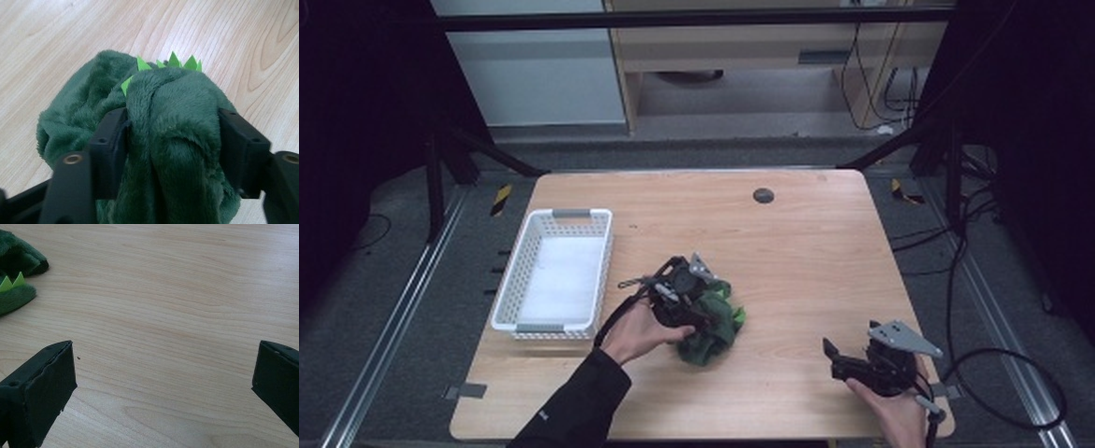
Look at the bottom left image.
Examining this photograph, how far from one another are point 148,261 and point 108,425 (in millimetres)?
207

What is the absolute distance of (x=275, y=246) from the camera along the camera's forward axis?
28.7 centimetres

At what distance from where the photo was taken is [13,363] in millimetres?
163

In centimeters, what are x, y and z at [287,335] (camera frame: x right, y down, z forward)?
(12.2, 0.0, 18.1)

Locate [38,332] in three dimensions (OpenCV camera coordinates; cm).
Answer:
(-10.3, -0.3, 18.5)

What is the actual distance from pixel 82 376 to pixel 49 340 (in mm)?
52

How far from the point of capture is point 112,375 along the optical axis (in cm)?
15.6

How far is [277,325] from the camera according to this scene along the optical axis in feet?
0.620

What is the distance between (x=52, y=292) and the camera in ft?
0.736

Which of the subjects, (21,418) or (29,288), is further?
(29,288)

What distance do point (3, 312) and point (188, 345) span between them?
18.2 cm

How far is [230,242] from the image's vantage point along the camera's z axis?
29.7 centimetres

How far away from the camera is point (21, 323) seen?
0.633ft

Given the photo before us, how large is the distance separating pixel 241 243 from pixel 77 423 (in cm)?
31.0

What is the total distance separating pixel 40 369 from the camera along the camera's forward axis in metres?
0.068

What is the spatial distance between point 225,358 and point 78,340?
0.126m

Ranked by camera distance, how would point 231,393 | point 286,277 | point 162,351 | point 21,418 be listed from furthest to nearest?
1. point 286,277
2. point 162,351
3. point 231,393
4. point 21,418

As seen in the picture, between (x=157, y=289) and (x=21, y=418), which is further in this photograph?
(x=157, y=289)

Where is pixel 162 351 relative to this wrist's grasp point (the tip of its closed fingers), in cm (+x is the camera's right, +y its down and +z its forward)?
(0.4, 0.6, 5.8)

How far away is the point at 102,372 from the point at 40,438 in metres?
0.091

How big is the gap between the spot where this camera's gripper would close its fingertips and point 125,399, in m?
0.055

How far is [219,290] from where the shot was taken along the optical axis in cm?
22.3

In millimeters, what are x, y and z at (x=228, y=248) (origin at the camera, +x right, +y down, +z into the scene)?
(110, -122, 285)

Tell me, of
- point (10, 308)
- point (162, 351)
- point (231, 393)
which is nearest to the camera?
point (231, 393)

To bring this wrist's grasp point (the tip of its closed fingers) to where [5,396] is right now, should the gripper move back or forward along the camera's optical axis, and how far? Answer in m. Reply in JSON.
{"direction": "back", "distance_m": 0.055}

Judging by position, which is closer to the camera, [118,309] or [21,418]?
[21,418]

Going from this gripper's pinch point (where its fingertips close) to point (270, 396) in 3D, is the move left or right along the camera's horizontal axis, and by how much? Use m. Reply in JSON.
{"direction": "right", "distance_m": 0.040}
